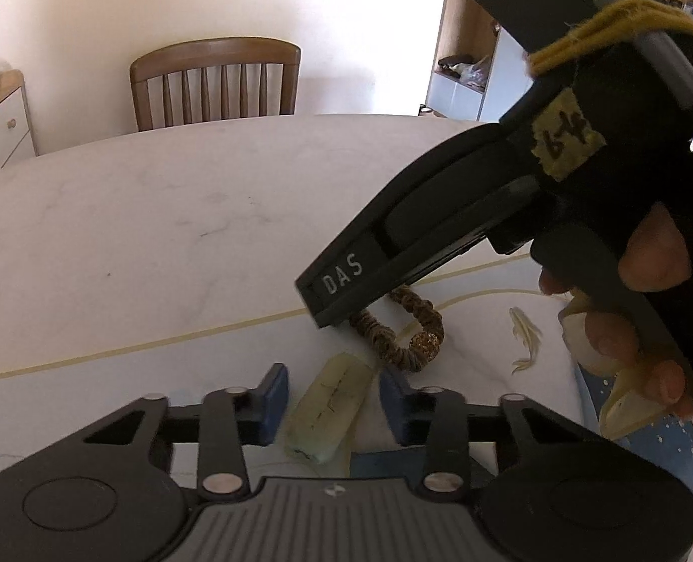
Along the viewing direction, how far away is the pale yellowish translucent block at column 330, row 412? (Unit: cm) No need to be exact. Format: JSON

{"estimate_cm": 14}

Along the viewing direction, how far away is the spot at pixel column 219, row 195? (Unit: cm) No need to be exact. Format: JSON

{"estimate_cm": 27}

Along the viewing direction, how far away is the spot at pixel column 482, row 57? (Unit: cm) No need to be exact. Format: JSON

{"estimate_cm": 248}

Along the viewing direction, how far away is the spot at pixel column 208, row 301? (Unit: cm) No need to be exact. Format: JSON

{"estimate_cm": 20}

